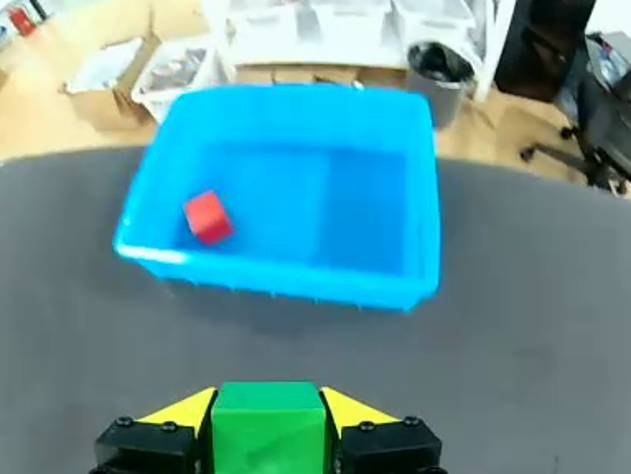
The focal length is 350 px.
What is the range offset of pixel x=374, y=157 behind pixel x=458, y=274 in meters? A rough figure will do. 0.05
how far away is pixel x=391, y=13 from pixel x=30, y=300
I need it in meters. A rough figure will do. 1.44
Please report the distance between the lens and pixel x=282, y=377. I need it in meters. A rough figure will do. 0.24
